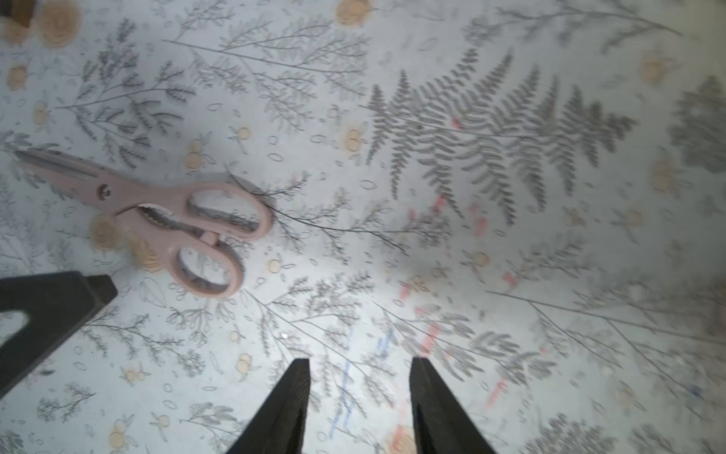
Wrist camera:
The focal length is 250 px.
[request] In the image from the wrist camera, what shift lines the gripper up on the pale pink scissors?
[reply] Adjust 0.214 m to the left and 0.032 m up.
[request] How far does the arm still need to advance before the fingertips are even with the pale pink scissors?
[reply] 0.125 m along the approach axis.
